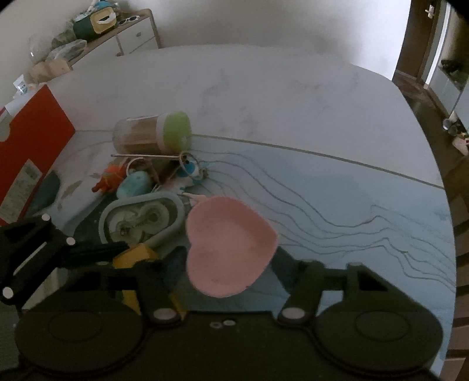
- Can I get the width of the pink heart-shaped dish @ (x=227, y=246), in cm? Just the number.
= 5.4
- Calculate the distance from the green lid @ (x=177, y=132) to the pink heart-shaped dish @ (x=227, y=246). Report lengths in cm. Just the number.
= 12.0
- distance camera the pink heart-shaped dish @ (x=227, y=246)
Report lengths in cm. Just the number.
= 13.9
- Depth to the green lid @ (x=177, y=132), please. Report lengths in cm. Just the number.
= 19.6
